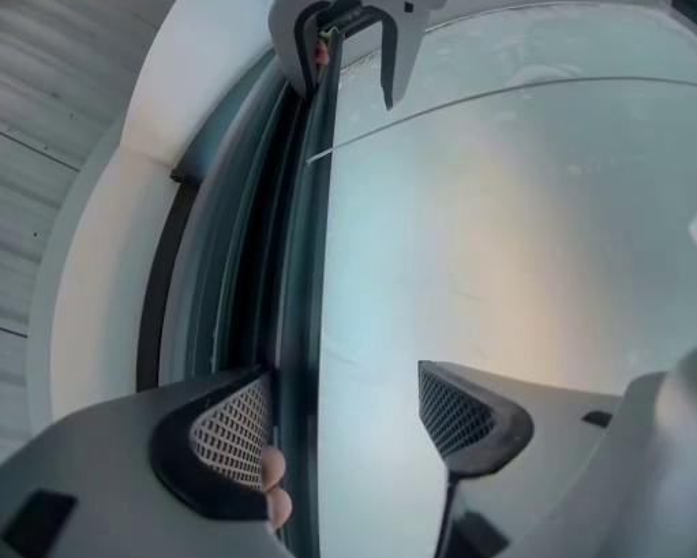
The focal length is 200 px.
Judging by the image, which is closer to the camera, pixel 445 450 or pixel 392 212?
pixel 445 450

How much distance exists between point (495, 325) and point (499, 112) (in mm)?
184

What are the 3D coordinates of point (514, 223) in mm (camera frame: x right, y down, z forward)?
(111, -36, 113)

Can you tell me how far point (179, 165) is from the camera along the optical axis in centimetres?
55.2

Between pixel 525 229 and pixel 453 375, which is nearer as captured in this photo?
pixel 453 375

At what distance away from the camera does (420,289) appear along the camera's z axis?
0.459 feet

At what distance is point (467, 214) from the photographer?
0.132m

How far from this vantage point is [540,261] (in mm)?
100

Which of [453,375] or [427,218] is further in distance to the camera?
[427,218]

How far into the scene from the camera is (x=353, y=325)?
0.161m

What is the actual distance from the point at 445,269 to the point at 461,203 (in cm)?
5.2

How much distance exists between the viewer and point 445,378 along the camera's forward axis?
7.1 cm

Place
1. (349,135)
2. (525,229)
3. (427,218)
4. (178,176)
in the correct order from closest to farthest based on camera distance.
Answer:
1. (525,229)
2. (427,218)
3. (349,135)
4. (178,176)

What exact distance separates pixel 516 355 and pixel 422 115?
0.757 feet

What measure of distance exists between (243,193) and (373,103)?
0.240 metres

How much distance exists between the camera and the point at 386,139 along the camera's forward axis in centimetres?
19.1

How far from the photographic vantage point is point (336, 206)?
8.03 inches

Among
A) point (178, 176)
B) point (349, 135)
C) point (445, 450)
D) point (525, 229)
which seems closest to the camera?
point (445, 450)

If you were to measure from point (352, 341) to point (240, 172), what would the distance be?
139 millimetres

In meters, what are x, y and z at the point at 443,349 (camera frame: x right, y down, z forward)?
(0.061, 0.046, 0.122)

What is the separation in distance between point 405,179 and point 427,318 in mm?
120

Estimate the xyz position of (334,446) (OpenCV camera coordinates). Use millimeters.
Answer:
(-11, 137, 142)

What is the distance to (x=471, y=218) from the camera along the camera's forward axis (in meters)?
0.130
